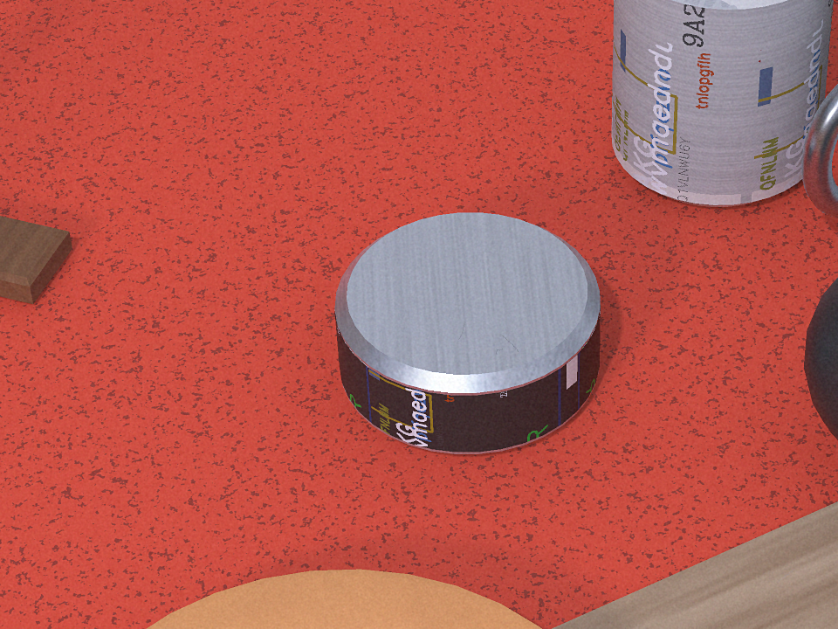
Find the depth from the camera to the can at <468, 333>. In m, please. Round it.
0.79 m
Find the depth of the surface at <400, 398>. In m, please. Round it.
0.78 m
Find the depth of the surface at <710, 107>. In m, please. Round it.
0.85 m
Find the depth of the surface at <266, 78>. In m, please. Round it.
0.95 m
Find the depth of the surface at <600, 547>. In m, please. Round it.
0.77 m
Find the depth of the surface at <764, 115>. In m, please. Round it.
0.85 m
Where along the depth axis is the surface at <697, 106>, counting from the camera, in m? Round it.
0.85 m
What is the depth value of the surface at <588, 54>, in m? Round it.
0.95 m
